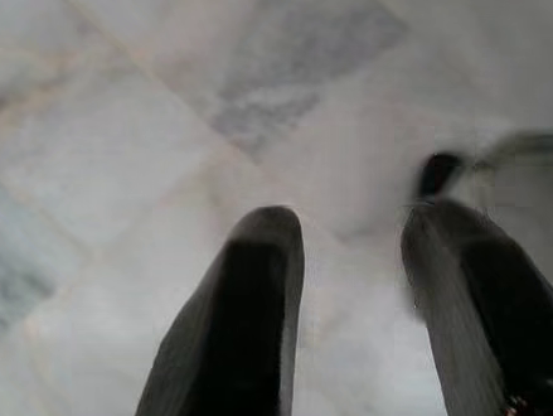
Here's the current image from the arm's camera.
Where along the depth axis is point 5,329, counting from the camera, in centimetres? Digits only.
73.8
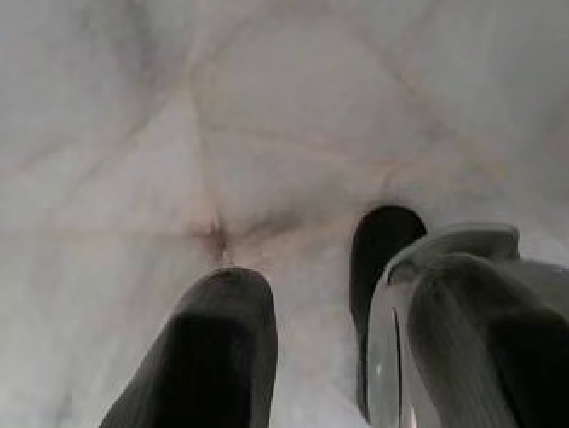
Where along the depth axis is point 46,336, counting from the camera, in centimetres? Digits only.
66.0
